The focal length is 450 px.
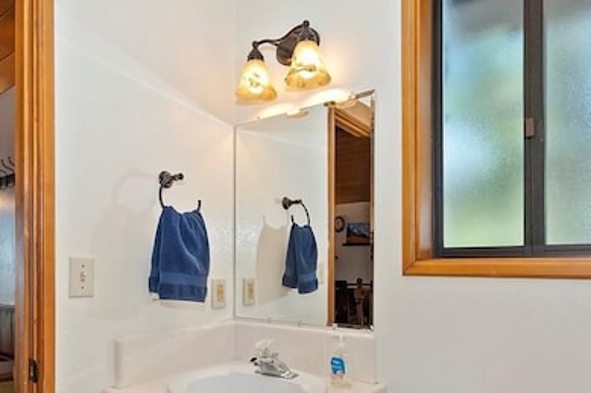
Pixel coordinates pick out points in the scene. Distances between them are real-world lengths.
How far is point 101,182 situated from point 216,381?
0.72m

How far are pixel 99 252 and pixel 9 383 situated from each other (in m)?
1.29

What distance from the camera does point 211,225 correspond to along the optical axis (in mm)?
1722

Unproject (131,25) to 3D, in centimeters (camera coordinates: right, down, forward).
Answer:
(-52, -54, 152)

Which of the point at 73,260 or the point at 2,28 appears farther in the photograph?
the point at 2,28

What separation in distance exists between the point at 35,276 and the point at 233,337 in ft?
2.49

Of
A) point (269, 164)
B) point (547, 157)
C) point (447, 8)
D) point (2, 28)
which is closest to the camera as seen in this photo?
point (547, 157)

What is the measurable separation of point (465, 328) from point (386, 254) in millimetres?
314

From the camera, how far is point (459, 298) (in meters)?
1.24

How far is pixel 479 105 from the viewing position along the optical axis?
4.58 ft

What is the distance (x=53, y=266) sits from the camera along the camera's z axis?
1211 millimetres

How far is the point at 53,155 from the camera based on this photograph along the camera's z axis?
125cm

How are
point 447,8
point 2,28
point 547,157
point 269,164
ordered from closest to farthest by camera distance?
point 547,157 < point 447,8 < point 269,164 < point 2,28

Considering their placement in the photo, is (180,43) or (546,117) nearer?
(546,117)

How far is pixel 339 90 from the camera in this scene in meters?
1.56

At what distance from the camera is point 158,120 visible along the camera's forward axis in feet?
5.09

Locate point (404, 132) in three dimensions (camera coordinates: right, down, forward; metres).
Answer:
(0.33, -0.19, 1.38)

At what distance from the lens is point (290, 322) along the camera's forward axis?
161 cm

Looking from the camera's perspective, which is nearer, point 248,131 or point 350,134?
point 350,134

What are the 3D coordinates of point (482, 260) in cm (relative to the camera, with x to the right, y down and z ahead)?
(52, 18, 126)

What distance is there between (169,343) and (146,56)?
0.94 meters

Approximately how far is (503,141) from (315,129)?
0.62 metres

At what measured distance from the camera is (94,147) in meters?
1.36
